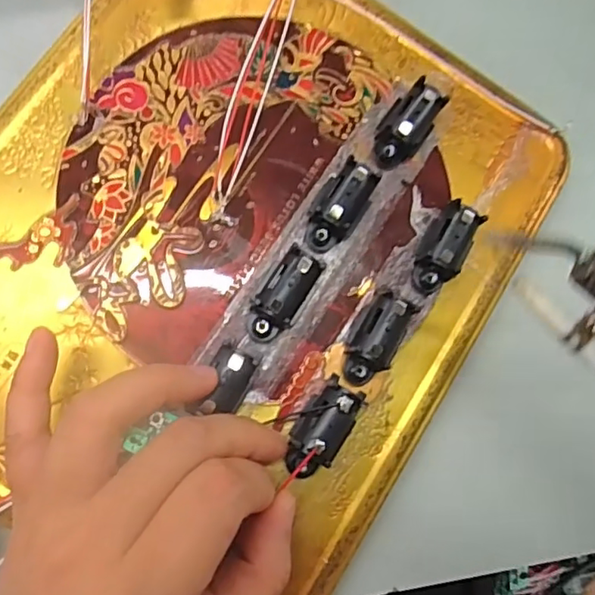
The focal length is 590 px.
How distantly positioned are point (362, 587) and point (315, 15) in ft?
0.73

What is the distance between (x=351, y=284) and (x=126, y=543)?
117 mm

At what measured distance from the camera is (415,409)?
0.709 ft

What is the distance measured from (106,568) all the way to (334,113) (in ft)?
0.57

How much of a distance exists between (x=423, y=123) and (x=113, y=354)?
0.14m

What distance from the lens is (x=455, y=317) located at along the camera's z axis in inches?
8.77

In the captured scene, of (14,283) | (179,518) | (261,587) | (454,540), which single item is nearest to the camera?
(179,518)

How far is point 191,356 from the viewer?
20.6 centimetres

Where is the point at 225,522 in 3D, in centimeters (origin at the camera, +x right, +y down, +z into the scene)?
(-1.9, 5.9, 15.2)

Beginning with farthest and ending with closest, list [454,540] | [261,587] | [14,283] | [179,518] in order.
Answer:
[454,540] > [14,283] > [261,587] > [179,518]

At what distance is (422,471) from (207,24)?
19.2 centimetres

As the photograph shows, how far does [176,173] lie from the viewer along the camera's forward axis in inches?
8.51

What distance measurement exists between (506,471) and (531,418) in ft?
0.08

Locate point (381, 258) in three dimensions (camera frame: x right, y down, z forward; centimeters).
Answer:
(3.2, -1.5, 22.3)

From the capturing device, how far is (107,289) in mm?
207

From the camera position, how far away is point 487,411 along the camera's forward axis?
0.23 metres

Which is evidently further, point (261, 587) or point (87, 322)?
point (87, 322)

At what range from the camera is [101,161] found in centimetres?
21.3

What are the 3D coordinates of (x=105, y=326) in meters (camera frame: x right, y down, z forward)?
(-0.067, 0.010, 0.205)

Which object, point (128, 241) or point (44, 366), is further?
point (128, 241)

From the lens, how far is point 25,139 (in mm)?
212

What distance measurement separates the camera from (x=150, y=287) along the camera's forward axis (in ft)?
0.69

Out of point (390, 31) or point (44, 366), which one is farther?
point (390, 31)
